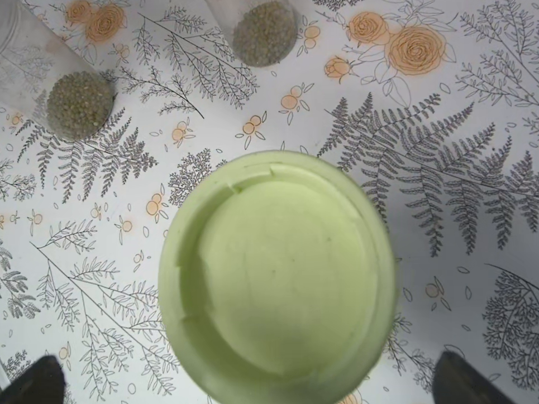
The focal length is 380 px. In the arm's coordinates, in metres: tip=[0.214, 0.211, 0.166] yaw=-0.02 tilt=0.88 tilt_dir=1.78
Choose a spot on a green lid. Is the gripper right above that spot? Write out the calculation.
Green lid: at (277, 264)
Where the gripper would land: (266, 365)
Gap right in the image: about 0.004 m
Gap up in the image: about 0.029 m
Image right, in the arm's axes = (cos(yaw), sin(yaw)) = (cos(-0.02), sin(-0.02)) = (1.000, -0.020)
Image up, in the arm's axes = (-sin(yaw), cos(yaw)) = (0.020, 1.000)
Move = gap right * image right + gap up * image up = 0.004 * (1.000, -0.020) + 0.029 * (0.020, 1.000) = (0.005, 0.029) m
Target = tip + move = (0.214, 0.211) + (0.005, 0.029) = (0.219, 0.240) m
Distance to move = sqrt(0.005^2 + 0.029^2) = 0.029 m
Lined up (within 0.02 m)? 0.029 >= 0.02, so no
